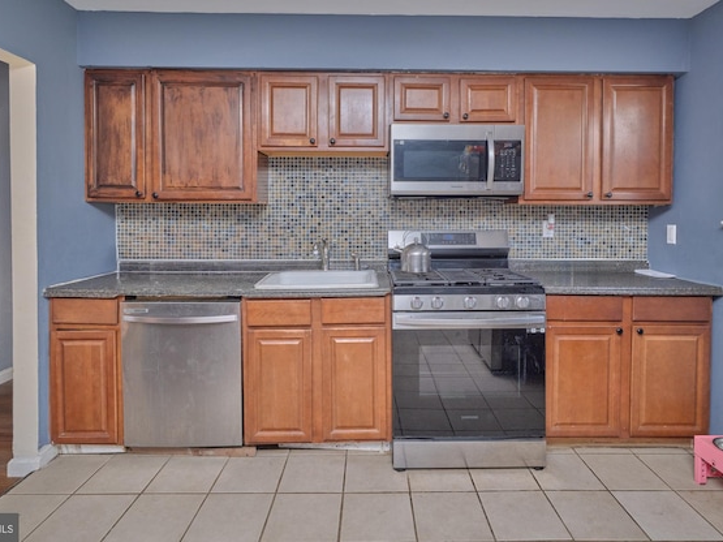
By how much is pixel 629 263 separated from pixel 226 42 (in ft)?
8.95

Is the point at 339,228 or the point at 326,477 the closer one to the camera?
the point at 326,477

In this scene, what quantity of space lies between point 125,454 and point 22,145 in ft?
5.21

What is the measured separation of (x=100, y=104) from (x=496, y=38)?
2211mm

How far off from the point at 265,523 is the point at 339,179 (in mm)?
1967

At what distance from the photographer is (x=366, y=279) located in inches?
117

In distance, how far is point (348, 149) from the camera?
292 cm

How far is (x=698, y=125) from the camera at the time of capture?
9.24ft

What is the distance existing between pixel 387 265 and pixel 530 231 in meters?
0.92

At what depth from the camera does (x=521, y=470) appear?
253 cm

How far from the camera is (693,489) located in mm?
2344

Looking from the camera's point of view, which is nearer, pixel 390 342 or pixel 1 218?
pixel 390 342

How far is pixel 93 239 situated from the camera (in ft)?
9.71

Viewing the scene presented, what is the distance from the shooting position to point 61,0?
2636mm

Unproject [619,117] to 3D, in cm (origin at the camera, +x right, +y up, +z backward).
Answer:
(144, 86, -297)

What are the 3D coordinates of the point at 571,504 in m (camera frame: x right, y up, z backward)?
(0.87, -0.98, -2.21)

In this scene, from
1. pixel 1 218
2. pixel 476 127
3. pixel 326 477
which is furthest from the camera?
pixel 1 218

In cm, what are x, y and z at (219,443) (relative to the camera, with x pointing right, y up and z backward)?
(-71, -86, -259)

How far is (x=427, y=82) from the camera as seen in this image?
2899mm

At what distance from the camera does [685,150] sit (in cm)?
292

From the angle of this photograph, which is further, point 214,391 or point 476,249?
point 476,249

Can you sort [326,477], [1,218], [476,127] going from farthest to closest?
1. [1,218]
2. [476,127]
3. [326,477]

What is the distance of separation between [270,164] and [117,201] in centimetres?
90
